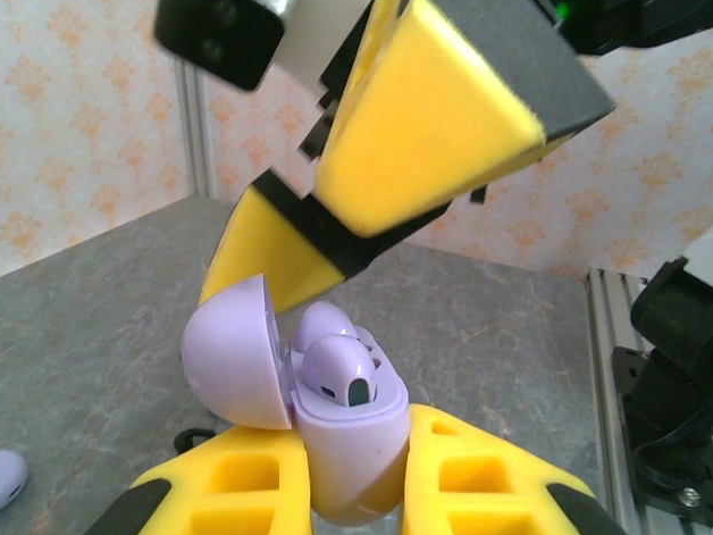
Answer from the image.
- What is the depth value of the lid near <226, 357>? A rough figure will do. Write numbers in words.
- seven centimetres
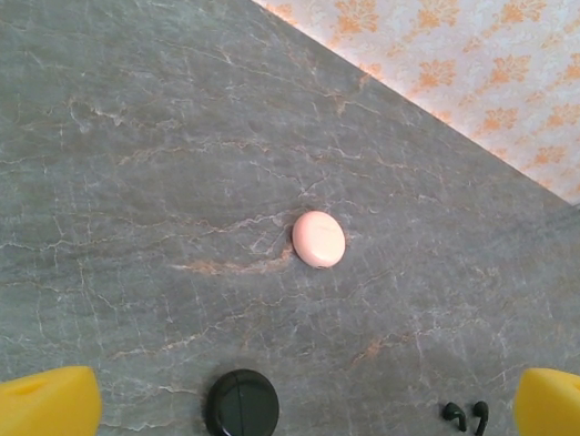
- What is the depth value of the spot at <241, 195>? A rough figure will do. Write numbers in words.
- thirty-six centimetres
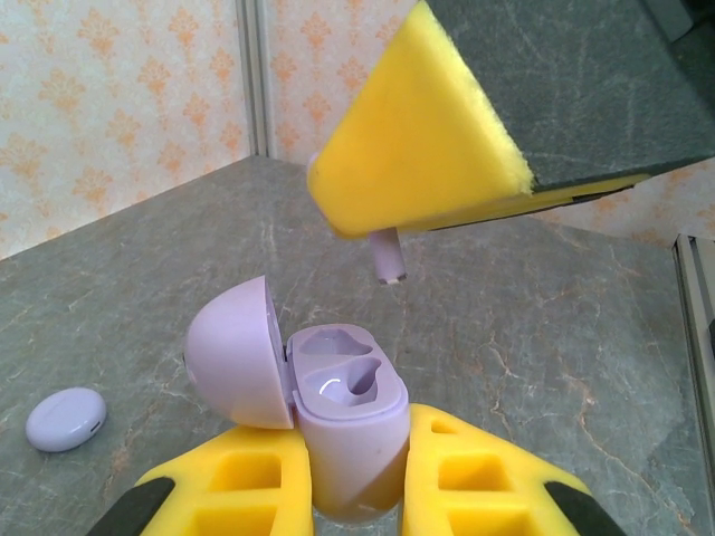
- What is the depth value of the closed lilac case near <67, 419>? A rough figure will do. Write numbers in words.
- thirty-one centimetres
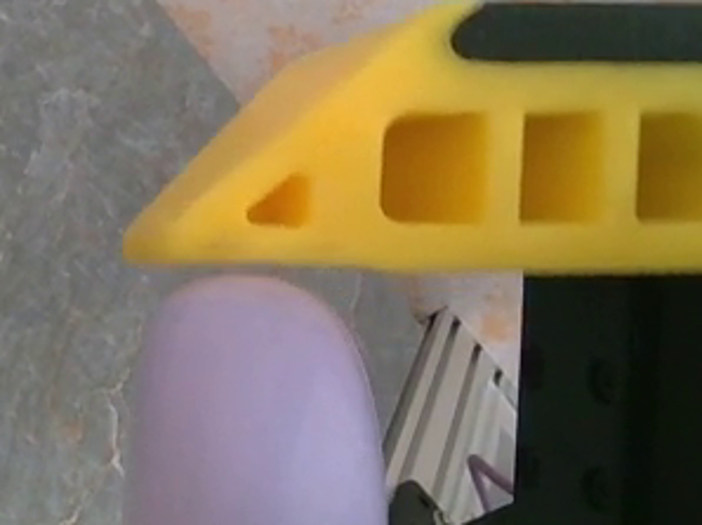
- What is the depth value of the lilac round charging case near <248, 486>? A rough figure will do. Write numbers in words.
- six centimetres
